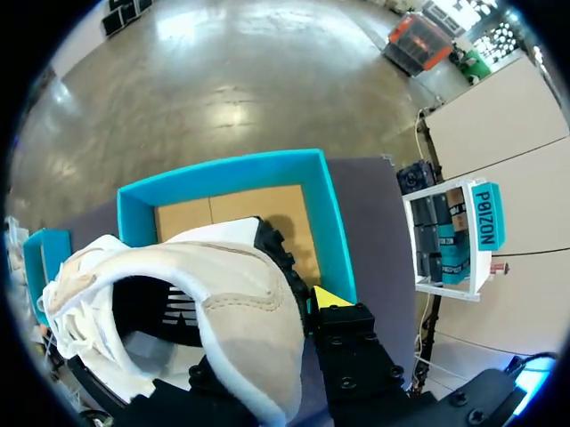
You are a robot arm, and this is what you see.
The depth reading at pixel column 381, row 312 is 456 millimetres.
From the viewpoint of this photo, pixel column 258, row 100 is 1302 millimetres away.
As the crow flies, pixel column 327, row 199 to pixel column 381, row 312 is 387 millimetres.
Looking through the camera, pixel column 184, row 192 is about 317 millimetres away.
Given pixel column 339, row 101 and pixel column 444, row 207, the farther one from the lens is pixel column 339, row 101.
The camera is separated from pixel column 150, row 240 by 304 millimetres.
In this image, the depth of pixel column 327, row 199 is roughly 317 millimetres.
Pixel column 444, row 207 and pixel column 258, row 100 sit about 1639 millimetres from each other.
